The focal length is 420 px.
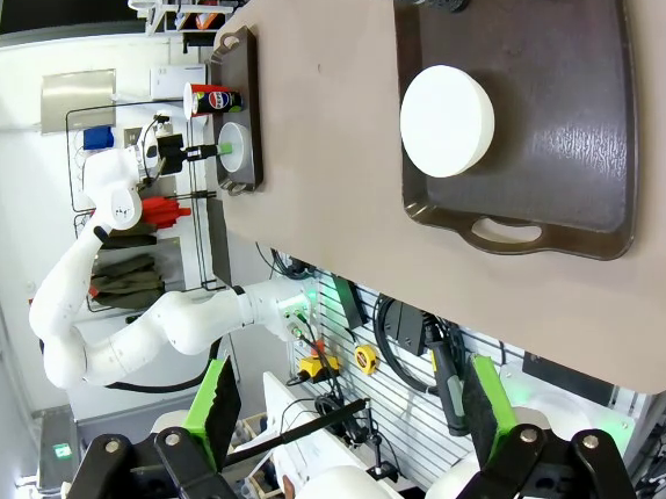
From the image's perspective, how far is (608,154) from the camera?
0.303 m

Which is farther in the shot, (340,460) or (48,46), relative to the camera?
(48,46)

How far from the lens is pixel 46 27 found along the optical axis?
3013mm

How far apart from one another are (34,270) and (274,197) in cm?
392.1

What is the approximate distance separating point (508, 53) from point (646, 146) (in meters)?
0.167

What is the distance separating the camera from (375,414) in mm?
972

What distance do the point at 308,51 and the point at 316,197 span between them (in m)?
0.264

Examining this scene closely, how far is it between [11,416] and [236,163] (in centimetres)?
427.0

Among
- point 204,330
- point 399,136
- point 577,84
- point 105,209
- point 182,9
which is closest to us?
point 577,84

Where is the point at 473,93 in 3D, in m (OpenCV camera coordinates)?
(0.130, -0.145, 0.356)

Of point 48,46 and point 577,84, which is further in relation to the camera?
point 48,46

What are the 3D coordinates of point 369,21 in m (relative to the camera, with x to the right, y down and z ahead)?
(0.051, -0.324, 0.535)

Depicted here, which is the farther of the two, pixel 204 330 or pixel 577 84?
pixel 204 330

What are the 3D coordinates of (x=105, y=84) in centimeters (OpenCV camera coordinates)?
(-224.0, -162.1, 348.5)

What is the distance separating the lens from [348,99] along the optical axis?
24.05 inches

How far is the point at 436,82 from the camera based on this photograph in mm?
388

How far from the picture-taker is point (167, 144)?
2.781 ft

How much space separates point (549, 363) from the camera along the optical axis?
0.532 meters

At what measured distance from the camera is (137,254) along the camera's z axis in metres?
3.856

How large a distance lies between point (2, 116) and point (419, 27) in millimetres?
4337

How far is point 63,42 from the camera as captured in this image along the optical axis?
316.3cm

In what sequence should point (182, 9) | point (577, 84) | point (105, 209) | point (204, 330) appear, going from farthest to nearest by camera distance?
point (182, 9) → point (204, 330) → point (105, 209) → point (577, 84)

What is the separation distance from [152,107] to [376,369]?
3797mm
